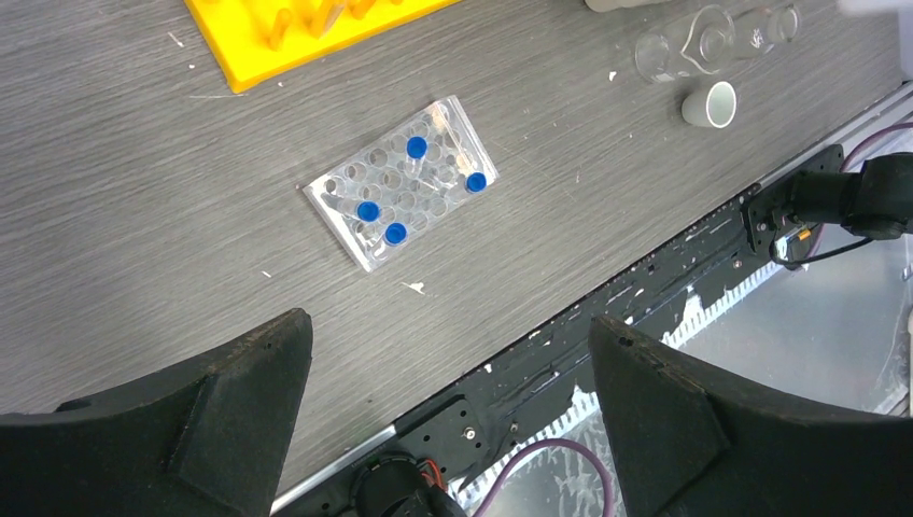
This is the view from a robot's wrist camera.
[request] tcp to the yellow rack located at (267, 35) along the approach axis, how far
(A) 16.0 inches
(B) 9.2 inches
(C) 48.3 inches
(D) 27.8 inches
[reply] (B)
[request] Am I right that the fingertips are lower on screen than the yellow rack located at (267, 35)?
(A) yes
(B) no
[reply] (A)
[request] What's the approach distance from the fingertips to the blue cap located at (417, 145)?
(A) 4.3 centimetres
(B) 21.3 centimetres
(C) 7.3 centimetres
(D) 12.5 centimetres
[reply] (B)
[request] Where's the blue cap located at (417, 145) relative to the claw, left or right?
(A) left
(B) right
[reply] (A)
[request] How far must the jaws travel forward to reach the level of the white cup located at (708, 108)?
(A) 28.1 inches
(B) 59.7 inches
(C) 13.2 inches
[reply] (C)
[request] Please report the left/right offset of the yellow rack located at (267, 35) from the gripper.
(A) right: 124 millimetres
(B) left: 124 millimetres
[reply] (B)
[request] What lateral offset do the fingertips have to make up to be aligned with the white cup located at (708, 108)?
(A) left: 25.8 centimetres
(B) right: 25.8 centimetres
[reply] (B)
